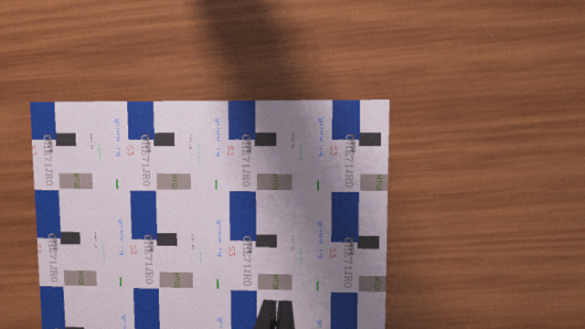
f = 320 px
Quick one: depth of point (547,68) (centimeters)? -> 24.4 cm
Would point (28,244) be more than 50 cm from the camera in this shot? (yes/no) -> no
Not the pixel distance, the real one: how far is point (547,68) from point (415,224) (centimeters)? -> 15.7 cm
What's the camera's distance to point (415,224) (centimeters)? -> 25.7 cm
How far into the scene is point (532,186), counting from the camera (centimeters)? -> 25.0 cm
